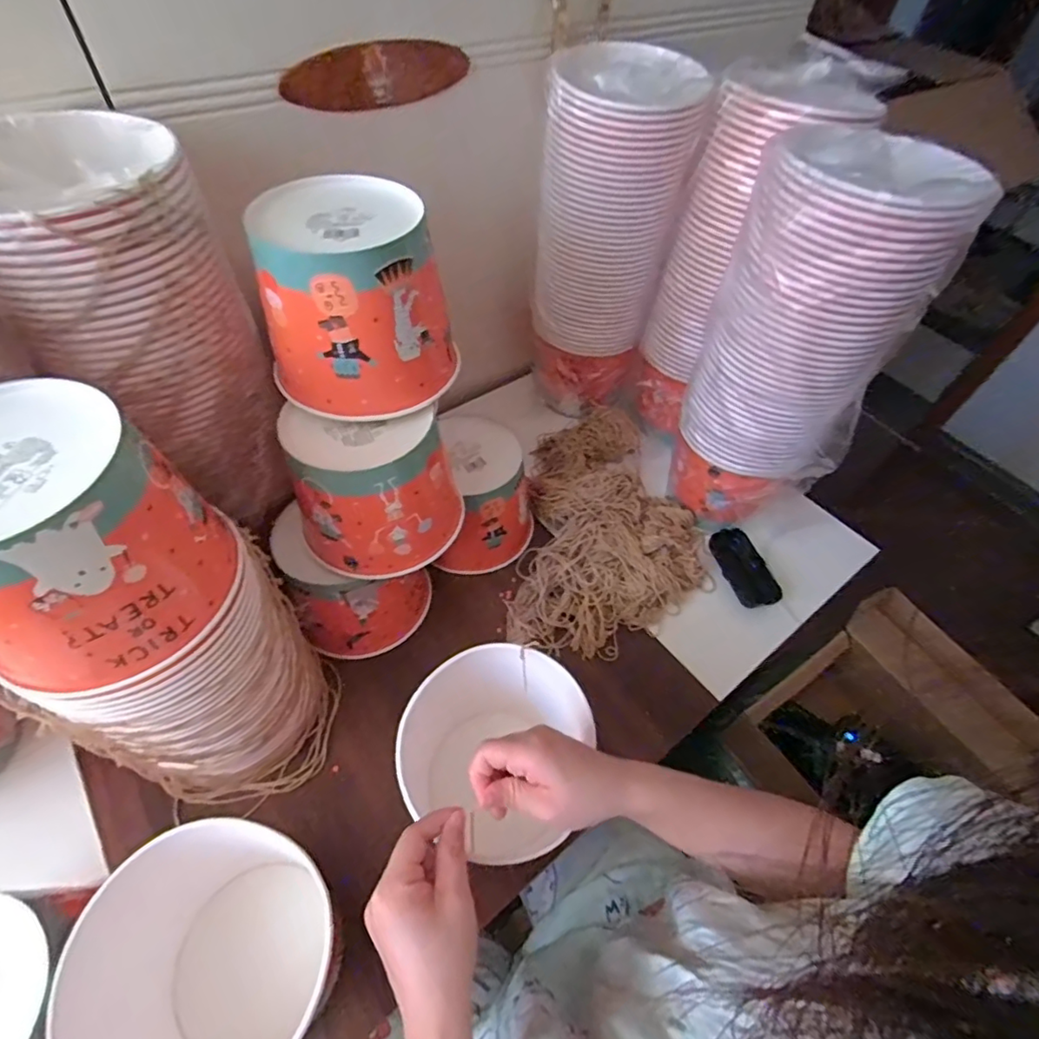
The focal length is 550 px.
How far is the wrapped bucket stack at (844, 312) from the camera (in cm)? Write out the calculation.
Opposite edges: (926, 140), (699, 519)
True size ~ 46.6 cm
Apparent size = sqrt((926 - 699)**2 + (519 - 140)**2) = 442 px
Distance from the camera = focal length * true size / apparent size = 550 * 46.6 / 442 = 58.0 cm
